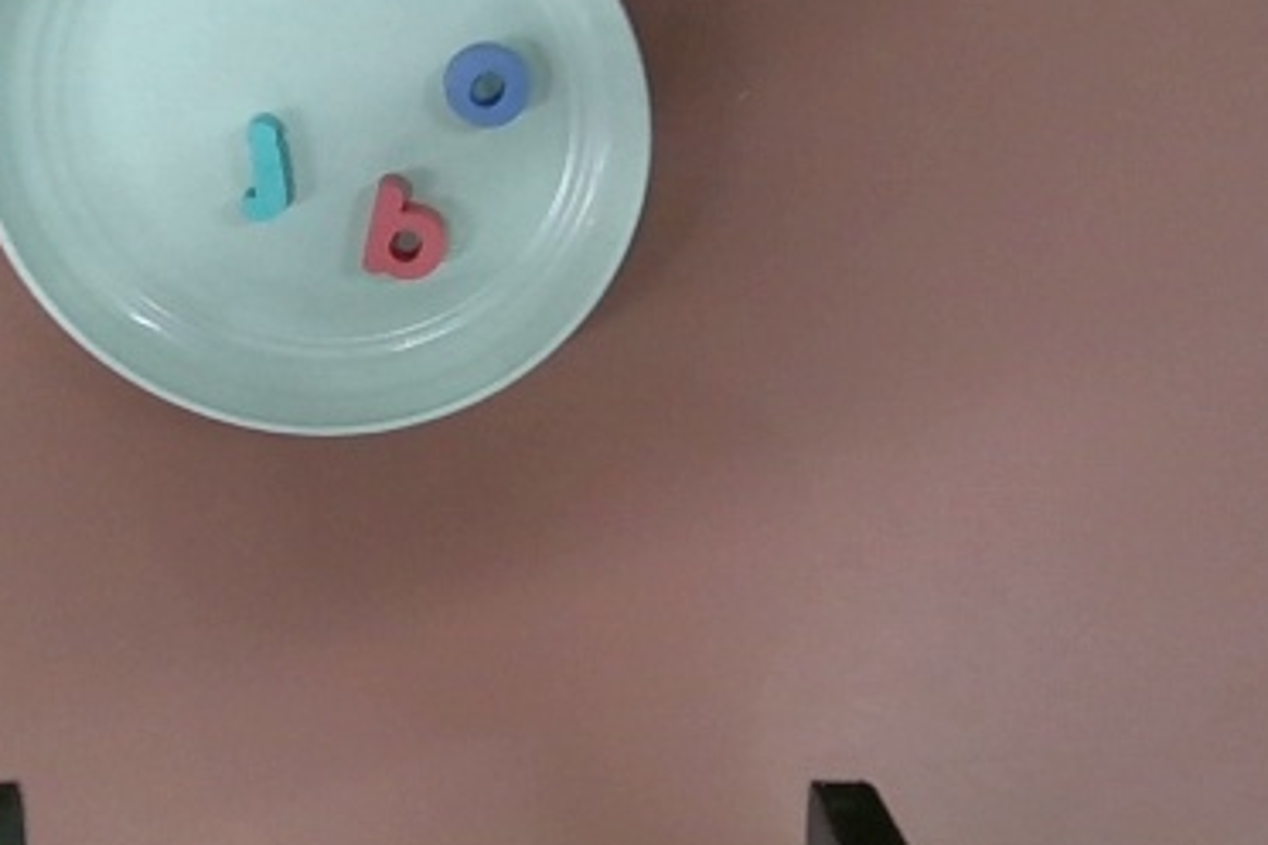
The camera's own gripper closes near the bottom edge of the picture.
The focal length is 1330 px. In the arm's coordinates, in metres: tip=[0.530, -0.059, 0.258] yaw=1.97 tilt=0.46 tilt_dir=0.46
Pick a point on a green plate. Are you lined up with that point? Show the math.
Green plate: pixel (158, 28)
Spot straight below the gripper: (437, 55)
Offset right in the image ≈ -0.081 m
Offset up in the image ≈ 0.011 m
Image right, in the arm's axes = (cos(yaw), sin(yaw)) = (cos(1.97), sin(1.97)) = (-0.389, 0.921)
Image up, in the arm's axes = (-sin(yaw), cos(yaw)) = (-0.921, -0.389)
Move = offset right × image right + offset up × image up = -0.081 × (-0.389, 0.921) + 0.011 × (-0.921, -0.389) = (0.021, -0.079) m
Goal = tip + move = (0.530, -0.059) + (0.021, -0.079) = (0.551, -0.138) m
Distance to move = √(0.021² + (-0.079)²) = 0.082 m
Lined up (within 0.02 m)? 0.082 ≥ 0.02, so no
